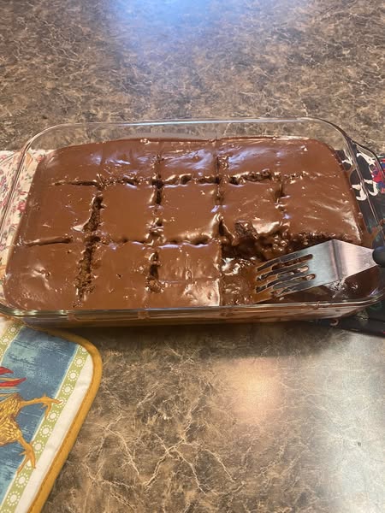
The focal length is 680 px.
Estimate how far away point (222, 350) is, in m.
0.571
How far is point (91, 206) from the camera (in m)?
0.612
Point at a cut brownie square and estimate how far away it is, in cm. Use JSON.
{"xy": [321, 210], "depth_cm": 60.5}
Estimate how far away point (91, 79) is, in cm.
76.7
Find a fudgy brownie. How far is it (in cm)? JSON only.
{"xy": [174, 220], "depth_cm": 60.0}
